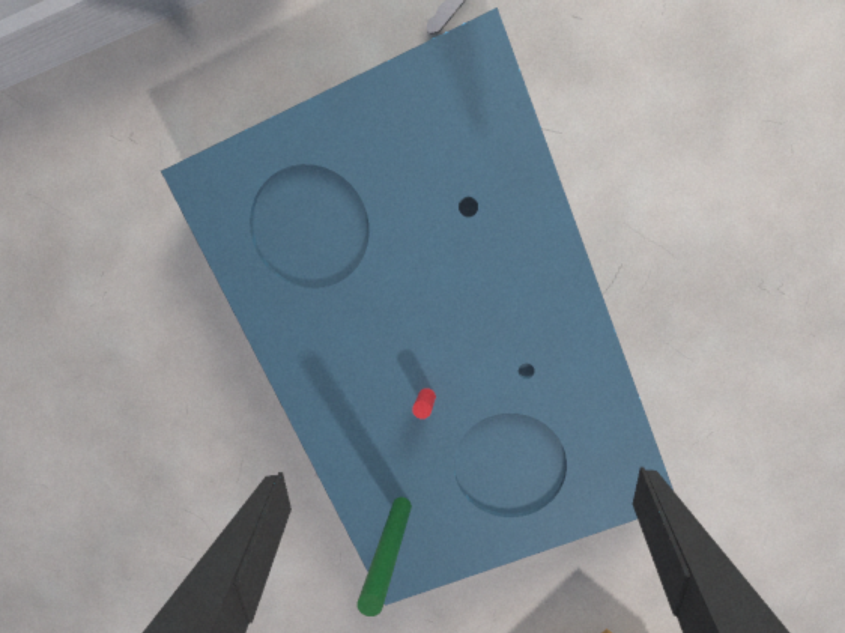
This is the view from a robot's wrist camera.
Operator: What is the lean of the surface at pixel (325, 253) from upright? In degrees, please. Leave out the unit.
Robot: 90
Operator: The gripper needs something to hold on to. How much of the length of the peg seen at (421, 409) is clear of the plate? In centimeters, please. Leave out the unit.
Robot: 1.7
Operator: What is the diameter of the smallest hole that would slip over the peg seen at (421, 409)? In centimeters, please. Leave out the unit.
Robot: 0.7
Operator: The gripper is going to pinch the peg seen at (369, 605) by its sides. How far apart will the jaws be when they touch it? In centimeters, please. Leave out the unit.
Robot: 0.9
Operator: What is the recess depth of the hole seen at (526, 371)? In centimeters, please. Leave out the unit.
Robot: 0.4
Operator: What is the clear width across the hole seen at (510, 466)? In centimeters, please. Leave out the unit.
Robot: 4.9
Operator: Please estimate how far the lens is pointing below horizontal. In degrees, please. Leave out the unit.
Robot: 78
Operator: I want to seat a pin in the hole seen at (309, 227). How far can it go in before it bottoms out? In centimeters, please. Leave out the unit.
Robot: 0.3
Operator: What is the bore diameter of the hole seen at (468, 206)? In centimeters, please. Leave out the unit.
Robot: 0.8
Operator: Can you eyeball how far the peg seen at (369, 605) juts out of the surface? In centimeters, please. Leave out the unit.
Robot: 6.6
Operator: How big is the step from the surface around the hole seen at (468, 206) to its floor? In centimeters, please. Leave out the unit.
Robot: 0.8
